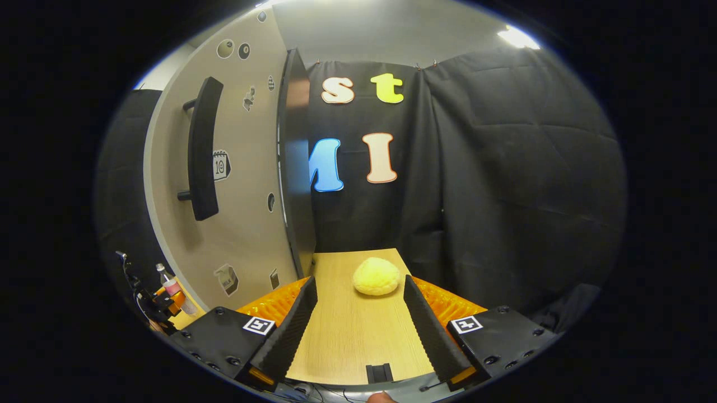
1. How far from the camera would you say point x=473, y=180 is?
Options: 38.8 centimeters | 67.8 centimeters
67.8 centimeters
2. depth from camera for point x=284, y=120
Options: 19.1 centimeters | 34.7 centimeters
34.7 centimeters
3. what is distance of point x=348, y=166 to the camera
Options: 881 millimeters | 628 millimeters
881 millimeters
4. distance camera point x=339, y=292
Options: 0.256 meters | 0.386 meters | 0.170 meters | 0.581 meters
0.581 meters
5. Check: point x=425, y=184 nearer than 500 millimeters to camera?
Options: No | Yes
No
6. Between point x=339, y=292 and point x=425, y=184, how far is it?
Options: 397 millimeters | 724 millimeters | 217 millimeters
724 millimeters
